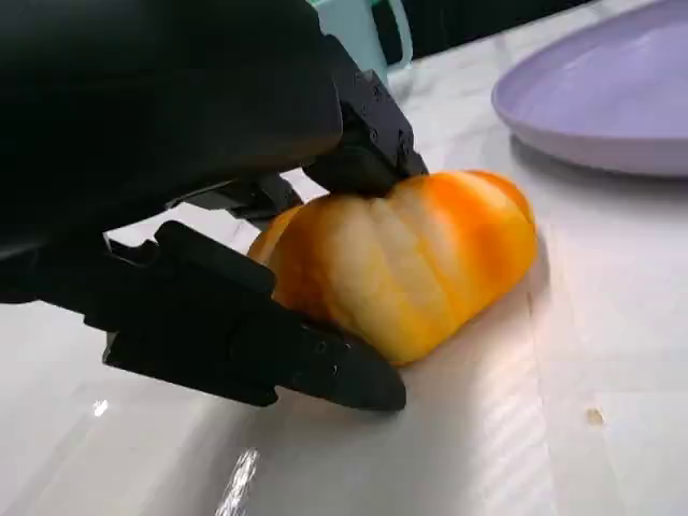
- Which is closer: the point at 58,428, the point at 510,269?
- The closer one is the point at 510,269.
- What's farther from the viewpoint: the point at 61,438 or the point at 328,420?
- That's the point at 61,438.
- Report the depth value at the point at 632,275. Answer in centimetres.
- Its depth is about 12.8 centimeters.
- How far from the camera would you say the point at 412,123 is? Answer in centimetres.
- That's 31.1 centimeters.
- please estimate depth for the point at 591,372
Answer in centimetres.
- Its depth is about 10.9 centimeters.
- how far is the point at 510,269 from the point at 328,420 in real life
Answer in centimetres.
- Roughly 7.2 centimeters in a straight line.
